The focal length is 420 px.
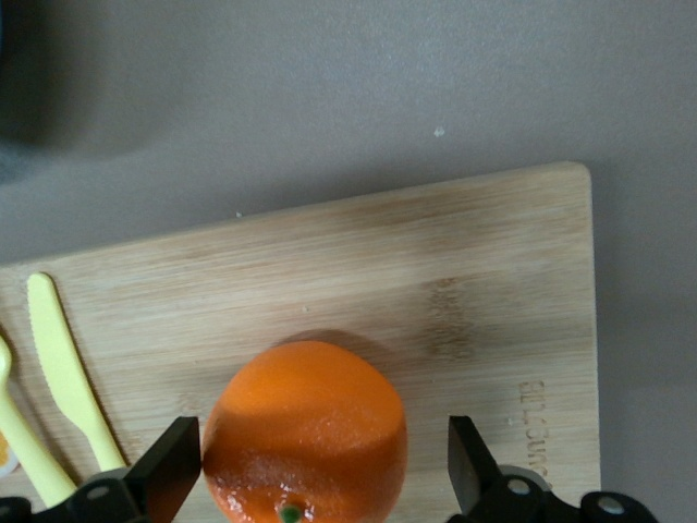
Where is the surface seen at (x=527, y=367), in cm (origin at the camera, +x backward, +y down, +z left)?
(-17.2, 4.2, -7.2)

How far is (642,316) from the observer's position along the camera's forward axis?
0.563 ft

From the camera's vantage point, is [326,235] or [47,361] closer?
[326,235]

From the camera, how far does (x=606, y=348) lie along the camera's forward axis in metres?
0.177

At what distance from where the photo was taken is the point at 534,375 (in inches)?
6.81

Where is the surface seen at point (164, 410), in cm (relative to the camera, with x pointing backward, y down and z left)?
(-20.0, 6.8, 8.9)

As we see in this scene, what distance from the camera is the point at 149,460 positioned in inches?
4.70

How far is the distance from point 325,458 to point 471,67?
143 millimetres

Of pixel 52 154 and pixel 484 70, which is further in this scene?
pixel 52 154

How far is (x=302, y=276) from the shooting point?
0.172 meters

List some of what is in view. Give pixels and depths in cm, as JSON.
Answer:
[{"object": "orange", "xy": [307, 430], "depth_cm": 13.3}]

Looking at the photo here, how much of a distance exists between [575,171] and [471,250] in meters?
0.045

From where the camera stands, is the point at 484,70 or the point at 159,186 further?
the point at 159,186

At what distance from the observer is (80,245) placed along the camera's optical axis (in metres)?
0.193

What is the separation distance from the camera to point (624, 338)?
0.575ft

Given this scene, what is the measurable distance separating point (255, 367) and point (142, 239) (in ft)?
0.256

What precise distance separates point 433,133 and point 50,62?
15.6cm

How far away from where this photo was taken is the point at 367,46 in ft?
0.506
